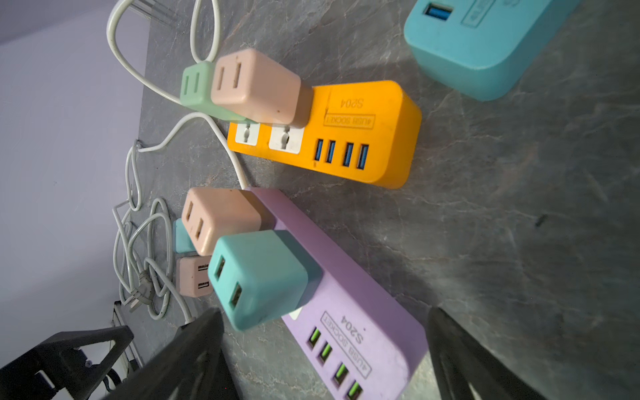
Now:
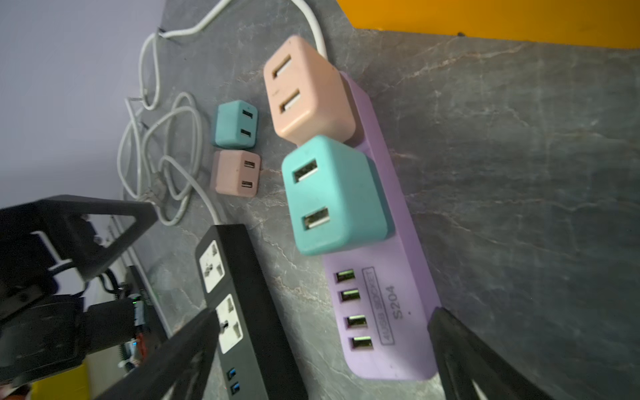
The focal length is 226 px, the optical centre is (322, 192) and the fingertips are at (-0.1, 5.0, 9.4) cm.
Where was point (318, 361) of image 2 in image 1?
out of view
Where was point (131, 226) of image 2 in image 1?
[113, 347]
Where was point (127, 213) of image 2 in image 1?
[108, 339]
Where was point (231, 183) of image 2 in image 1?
[189, 288]
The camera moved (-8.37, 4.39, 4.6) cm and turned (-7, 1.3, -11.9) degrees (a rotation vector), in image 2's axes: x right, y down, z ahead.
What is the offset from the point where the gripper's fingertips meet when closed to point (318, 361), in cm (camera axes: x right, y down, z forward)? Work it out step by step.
In image 1: out of view, so can't triangulate
Depth by eye ≈ 16.5 cm
Right of the camera ≈ -0.4 cm
Down from the camera ≈ 11.6 cm
From the fingertips = (right, down, depth) − fingertips = (-0.4, 11.6, 16.5) − (-0.1, 5.0, 9.4) = (-0.3, 6.6, 7.1) cm
If I closed now, would that point be between the fingertips? no
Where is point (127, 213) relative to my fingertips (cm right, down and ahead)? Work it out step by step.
In image 1: (108, 339)
Lens distortion: small, but non-square pixels can throw off triangulation
Depth by eye ≈ 17.4 cm
Right of the camera ≈ -15.2 cm
Down from the camera ≈ 1.5 cm
From the fingertips = (right, down, depth) − fingertips = (-15.2, 1.5, 17.4) − (-0.1, 5.0, 9.4) = (-15.1, -3.5, 8.0) cm
If I closed now, would that point be between the fingertips? no
